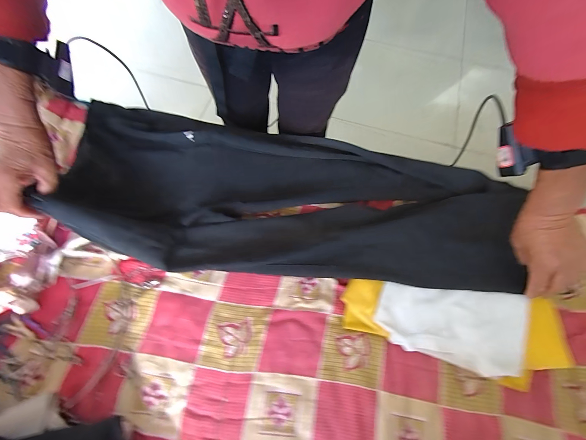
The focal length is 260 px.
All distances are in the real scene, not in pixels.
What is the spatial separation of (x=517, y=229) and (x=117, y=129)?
2.423 ft

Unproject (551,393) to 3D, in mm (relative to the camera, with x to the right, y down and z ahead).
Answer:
(428, 287, 436)

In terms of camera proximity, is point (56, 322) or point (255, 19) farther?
point (56, 322)

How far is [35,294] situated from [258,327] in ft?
1.247

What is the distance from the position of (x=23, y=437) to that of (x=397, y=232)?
0.626 m

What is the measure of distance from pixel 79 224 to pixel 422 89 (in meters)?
1.733

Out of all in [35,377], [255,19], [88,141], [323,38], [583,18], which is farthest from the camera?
[88,141]

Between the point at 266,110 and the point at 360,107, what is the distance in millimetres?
1171

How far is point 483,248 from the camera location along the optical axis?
0.457 meters

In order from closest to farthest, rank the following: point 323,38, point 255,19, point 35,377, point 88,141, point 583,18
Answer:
point 583,18, point 255,19, point 323,38, point 35,377, point 88,141

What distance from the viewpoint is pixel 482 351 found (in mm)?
414

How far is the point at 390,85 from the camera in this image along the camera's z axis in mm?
1625

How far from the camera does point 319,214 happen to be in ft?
1.683

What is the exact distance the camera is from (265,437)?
0.397 metres

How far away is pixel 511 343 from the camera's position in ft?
1.353

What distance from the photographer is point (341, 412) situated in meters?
0.411

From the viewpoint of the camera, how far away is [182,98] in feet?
4.009

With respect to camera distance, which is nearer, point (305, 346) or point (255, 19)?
point (255, 19)

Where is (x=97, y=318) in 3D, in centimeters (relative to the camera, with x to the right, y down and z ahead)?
(-33.9, 17.1, 45.6)

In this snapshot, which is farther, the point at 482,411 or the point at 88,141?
the point at 88,141

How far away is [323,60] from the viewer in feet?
1.573

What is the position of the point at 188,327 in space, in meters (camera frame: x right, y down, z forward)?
(-0.177, 0.184, 0.446)

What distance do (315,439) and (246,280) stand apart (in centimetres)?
26.5
